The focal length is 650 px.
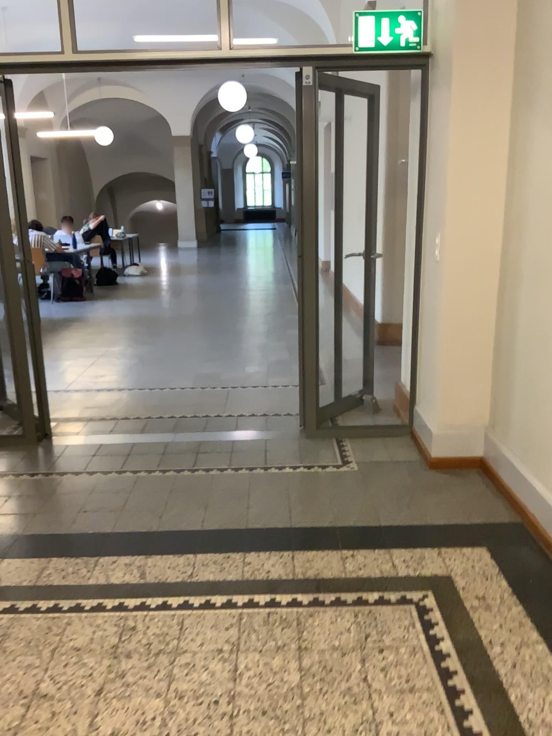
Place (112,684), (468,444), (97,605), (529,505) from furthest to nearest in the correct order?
(468,444) → (529,505) → (97,605) → (112,684)

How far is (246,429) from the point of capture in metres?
4.12

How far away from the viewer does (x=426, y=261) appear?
362cm

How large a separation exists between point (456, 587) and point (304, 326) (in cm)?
184

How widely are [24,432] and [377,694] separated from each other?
296cm

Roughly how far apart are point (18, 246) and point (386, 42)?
239cm

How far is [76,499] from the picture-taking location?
3.22 meters

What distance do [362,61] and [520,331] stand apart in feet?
5.46

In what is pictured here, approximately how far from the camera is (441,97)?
319cm

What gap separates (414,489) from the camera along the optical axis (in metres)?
3.24

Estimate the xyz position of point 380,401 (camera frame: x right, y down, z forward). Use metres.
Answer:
(0.72, 0.23, 4.50)

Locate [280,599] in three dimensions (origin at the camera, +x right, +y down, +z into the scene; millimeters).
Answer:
(15, 852, 2403)

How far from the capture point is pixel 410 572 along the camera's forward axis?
256cm

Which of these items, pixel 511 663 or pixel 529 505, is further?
pixel 529 505

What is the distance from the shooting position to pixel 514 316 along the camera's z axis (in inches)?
123

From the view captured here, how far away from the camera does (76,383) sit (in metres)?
4.95

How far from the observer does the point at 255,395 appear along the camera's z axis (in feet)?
15.5

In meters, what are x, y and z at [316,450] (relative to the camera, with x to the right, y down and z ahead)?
(0.24, 0.48, 3.78)

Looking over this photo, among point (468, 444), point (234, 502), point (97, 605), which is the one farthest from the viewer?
point (468, 444)

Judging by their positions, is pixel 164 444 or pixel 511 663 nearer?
pixel 511 663

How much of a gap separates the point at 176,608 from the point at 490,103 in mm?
2630

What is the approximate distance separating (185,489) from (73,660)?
1260mm

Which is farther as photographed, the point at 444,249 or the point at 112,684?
the point at 444,249
